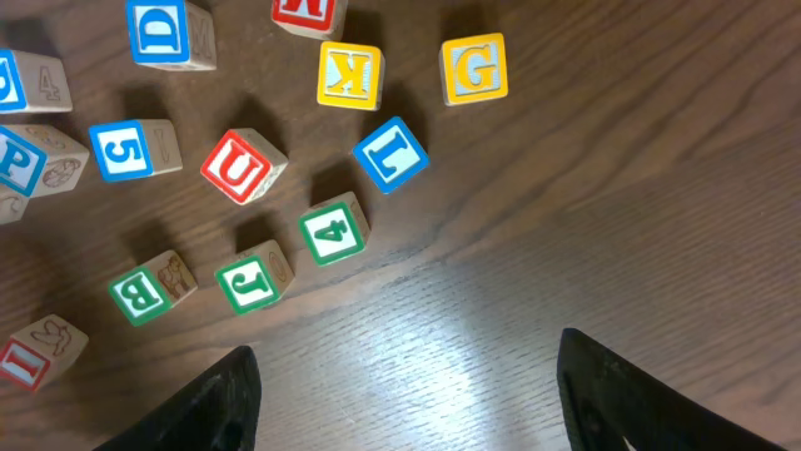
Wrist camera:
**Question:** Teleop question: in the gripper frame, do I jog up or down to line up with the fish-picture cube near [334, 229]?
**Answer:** down

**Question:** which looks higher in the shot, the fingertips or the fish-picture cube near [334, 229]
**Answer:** the fish-picture cube near [334, 229]

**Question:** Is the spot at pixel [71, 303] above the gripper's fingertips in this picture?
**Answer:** yes

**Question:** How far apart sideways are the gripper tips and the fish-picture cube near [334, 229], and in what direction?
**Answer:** left by 3.4 cm

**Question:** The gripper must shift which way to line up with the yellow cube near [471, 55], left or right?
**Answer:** right

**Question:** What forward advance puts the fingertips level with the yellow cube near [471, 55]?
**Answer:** 14.3 cm

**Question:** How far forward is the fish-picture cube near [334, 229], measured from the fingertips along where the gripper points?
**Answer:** 12.9 cm

